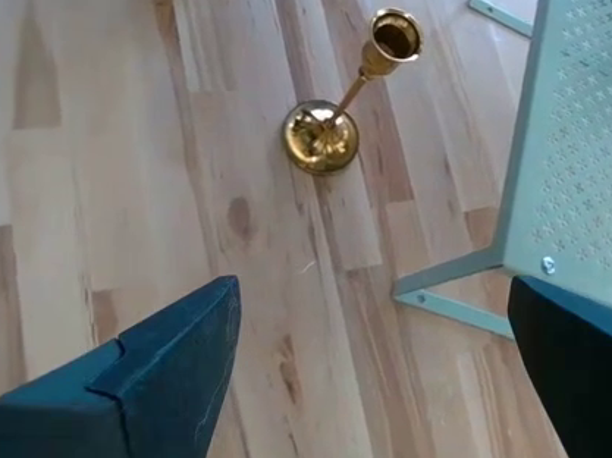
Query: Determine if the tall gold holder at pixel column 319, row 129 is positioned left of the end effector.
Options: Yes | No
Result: Yes
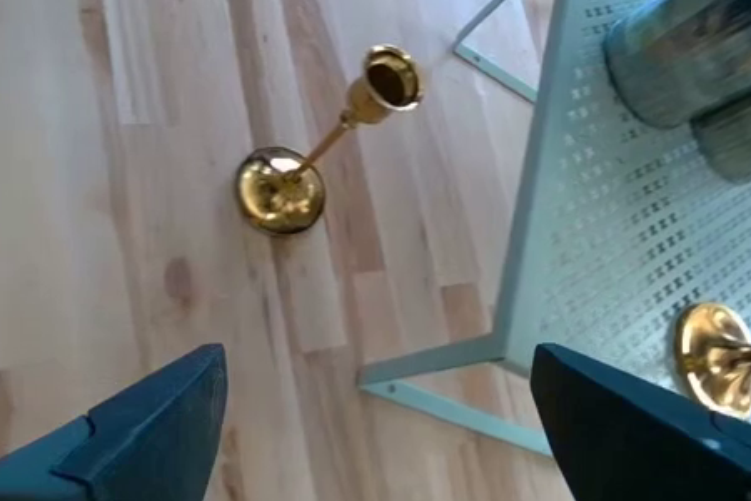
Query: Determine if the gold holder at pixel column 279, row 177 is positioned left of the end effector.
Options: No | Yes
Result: Yes
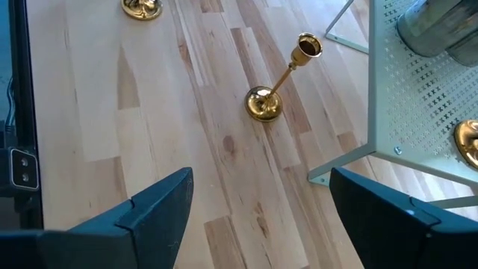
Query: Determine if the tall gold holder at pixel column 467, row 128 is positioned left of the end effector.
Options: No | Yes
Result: No
